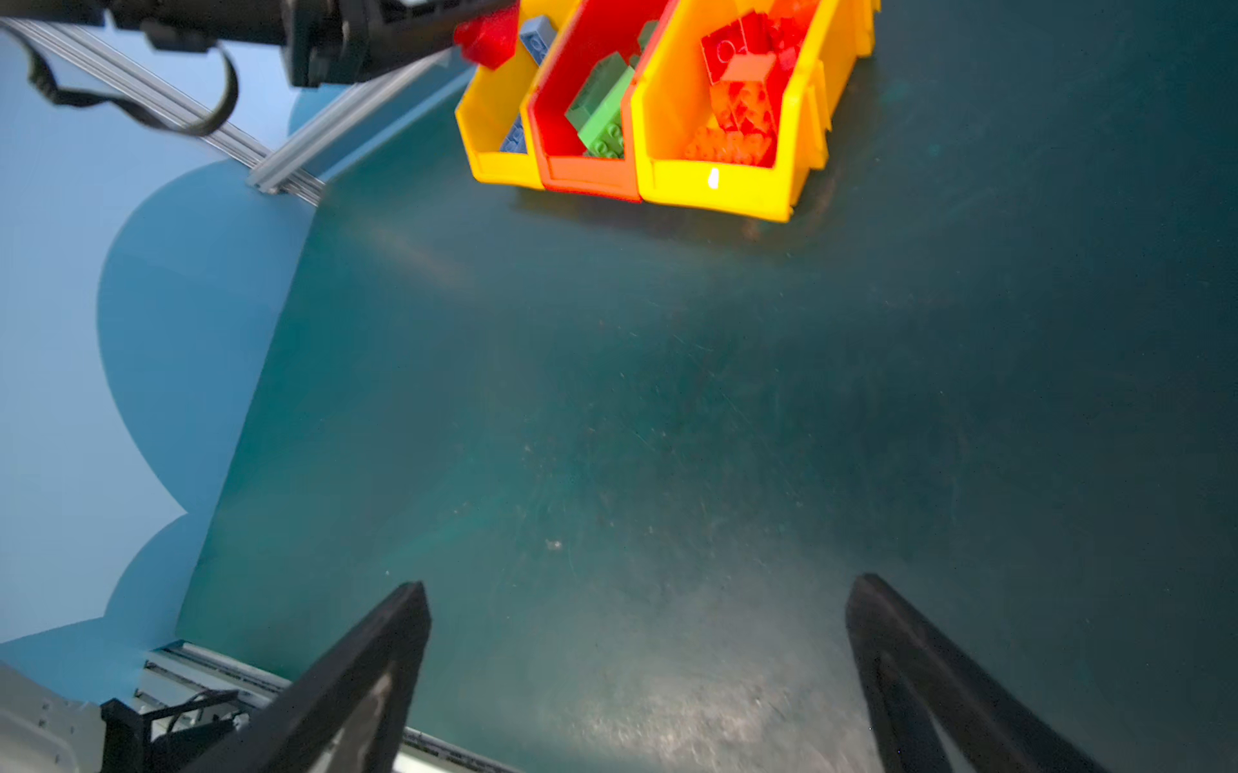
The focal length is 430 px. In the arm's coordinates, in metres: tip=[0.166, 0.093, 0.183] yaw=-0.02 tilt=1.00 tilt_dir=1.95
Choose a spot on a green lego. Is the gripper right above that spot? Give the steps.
Green lego: pixel (599, 133)
Going straight down, the gripper lands at: (780, 584)
Gap right in the picture ≈ -0.083 m
Gap up in the picture ≈ 0.310 m
Picture right, in the arm's axes = (cos(yaw), sin(yaw)) = (cos(-0.02), sin(-0.02)) = (1.000, -0.020)
Picture up, in the arm's axes = (-sin(yaw), cos(yaw)) = (0.020, 1.000)
Move = gap right × picture right + gap up × picture up = -0.083 × (1.000, -0.020) + 0.310 × (0.020, 1.000) = (-0.077, 0.312) m
Goal = tip + move = (0.166, 0.093) + (-0.077, 0.312) = (0.089, 0.405) m
Length of the move = √((-0.077)² + 0.312²) = 0.321 m
Lined up (within 0.02 m)? 0.321 ≥ 0.02, so no
